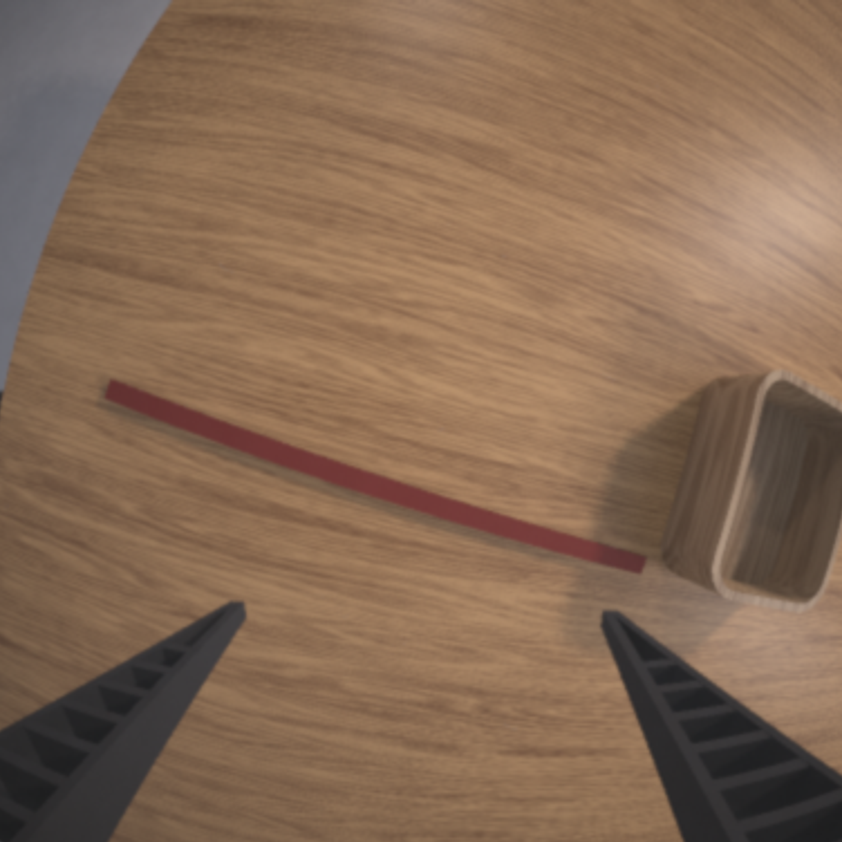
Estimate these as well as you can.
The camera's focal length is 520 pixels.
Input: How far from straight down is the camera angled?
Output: Roughly 6 deg.
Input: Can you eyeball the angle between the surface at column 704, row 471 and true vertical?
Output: Roughly 0 deg.
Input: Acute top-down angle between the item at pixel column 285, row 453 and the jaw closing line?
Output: Roughly 19 deg.
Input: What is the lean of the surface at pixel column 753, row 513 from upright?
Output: Roughly 90 deg.
